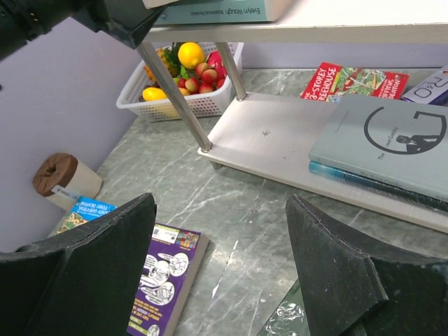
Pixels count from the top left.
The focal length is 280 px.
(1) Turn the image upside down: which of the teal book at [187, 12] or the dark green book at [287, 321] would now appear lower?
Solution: the teal book
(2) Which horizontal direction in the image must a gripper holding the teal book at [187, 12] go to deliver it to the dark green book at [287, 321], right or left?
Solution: right
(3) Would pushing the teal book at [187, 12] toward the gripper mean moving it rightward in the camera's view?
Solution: yes
